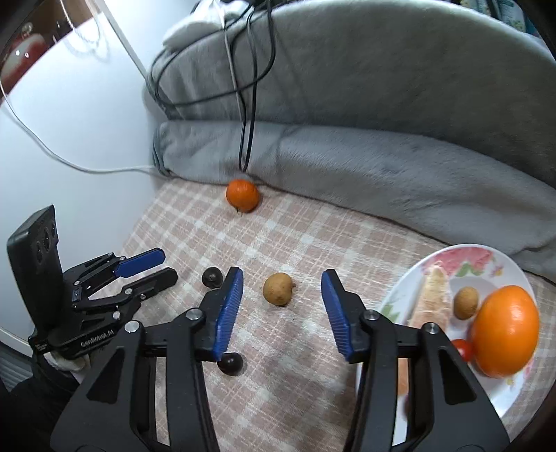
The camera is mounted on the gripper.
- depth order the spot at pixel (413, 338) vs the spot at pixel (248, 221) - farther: the spot at pixel (248, 221)
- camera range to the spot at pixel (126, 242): 331mm
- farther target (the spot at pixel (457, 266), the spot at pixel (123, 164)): the spot at pixel (123, 164)
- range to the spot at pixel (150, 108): 319mm
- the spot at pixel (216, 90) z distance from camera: 245mm
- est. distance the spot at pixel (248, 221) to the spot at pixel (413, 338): 218mm
